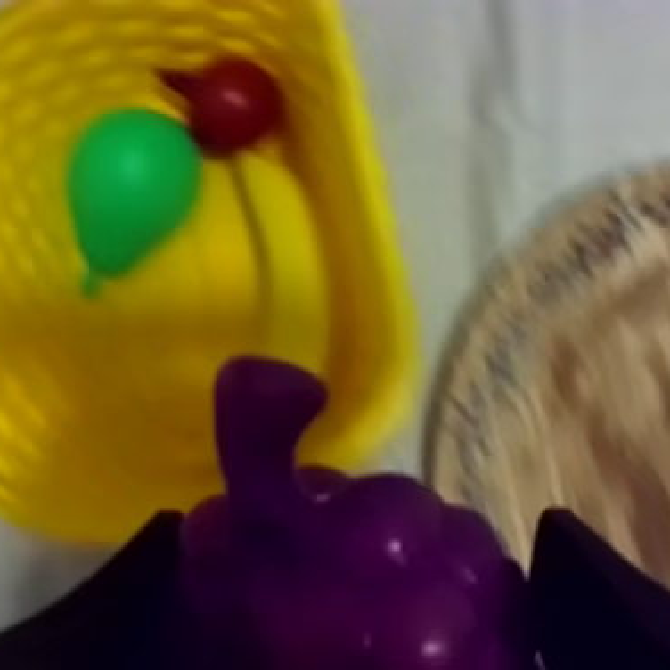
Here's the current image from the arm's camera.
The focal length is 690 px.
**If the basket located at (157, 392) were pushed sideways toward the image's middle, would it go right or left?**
right

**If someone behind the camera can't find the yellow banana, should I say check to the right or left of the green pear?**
right

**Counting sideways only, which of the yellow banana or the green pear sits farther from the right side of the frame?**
the green pear

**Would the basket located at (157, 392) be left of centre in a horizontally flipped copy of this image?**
no

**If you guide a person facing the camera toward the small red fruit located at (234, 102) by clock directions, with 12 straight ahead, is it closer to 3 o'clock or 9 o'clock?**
3 o'clock

